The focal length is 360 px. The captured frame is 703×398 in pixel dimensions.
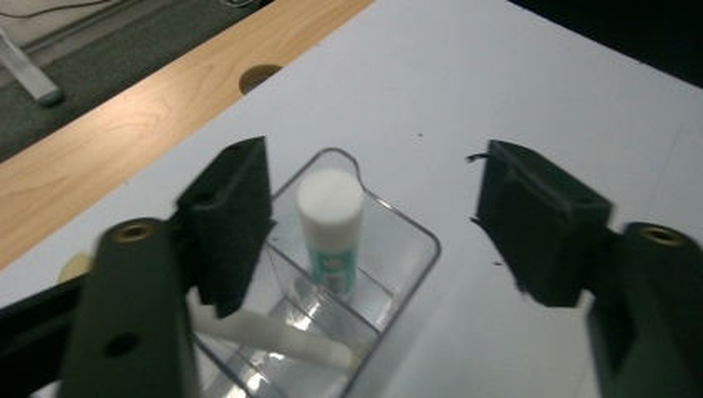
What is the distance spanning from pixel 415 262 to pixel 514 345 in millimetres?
74

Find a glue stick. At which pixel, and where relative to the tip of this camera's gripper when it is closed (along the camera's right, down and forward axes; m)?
[330, 228], offset (-0.013, 0.016, 0.033)

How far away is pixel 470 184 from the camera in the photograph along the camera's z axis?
26.5 cm

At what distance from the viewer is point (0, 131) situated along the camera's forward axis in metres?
1.03

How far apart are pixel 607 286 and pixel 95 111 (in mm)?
365

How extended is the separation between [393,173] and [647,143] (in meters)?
0.22

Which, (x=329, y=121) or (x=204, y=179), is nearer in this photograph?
(x=204, y=179)

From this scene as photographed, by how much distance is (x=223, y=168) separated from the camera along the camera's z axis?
3.56 inches

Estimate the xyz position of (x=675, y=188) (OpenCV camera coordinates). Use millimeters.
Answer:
(249, -9, 274)

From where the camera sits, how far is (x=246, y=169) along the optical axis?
0.298ft

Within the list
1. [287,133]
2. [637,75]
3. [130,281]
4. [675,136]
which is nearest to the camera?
[130,281]

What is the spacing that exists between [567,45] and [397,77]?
184 millimetres

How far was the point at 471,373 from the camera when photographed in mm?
201

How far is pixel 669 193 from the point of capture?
27.2 centimetres

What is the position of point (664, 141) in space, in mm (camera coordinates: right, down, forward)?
(260, -48, 298)

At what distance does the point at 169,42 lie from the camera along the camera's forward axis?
4.139 feet

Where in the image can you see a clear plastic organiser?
(390,274)

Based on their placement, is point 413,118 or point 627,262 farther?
point 413,118

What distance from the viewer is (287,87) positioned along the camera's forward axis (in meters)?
0.30
